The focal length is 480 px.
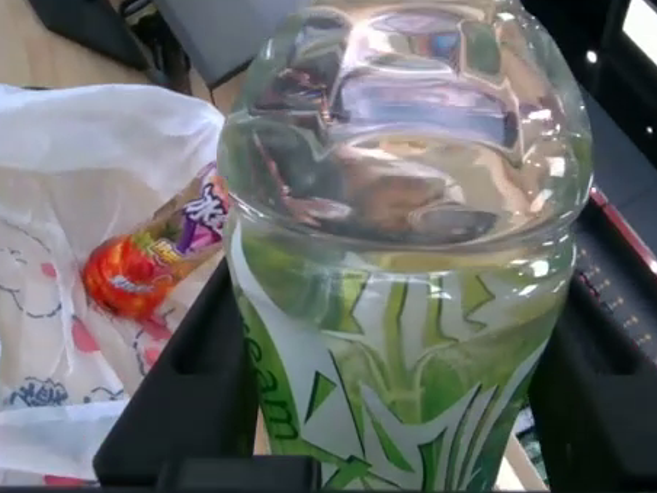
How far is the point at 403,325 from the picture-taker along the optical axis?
0.07m

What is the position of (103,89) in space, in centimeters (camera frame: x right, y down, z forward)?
(-16.4, -11.5, 35.7)

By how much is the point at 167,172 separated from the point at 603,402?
1.442ft

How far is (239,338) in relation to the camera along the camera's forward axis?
0.09 meters

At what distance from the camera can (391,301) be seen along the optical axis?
0.07 metres

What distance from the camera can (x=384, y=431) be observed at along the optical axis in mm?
82

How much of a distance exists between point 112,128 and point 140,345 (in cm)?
17.6

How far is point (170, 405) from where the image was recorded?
0.07 metres

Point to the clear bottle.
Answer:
(400, 281)

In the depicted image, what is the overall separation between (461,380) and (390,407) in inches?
0.50

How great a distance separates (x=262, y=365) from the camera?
85mm

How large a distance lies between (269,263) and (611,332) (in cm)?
6.2

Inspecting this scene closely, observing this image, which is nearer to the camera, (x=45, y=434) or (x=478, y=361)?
(x=478, y=361)

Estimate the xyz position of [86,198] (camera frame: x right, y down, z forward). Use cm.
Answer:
(-20.8, -4.1, 42.0)

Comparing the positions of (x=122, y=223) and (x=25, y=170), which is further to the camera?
(x=122, y=223)

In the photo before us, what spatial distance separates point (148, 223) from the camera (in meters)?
0.37

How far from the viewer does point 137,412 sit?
0.07 meters

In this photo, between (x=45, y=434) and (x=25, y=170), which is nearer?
(x=45, y=434)
